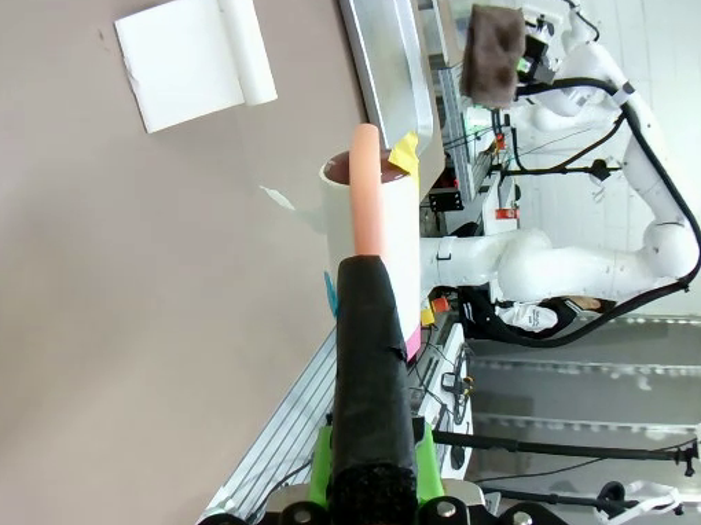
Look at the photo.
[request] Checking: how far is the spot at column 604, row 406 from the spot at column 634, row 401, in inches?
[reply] I get 9.7in.
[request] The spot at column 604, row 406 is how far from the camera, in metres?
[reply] I'd estimate 3.244m.
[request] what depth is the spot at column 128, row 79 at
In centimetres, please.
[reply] Roughly 36.2cm.
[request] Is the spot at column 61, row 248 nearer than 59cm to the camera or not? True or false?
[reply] True.
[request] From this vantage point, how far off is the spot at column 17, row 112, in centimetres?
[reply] About 27.5cm from the camera.
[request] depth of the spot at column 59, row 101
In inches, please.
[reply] The depth is 12.0in.
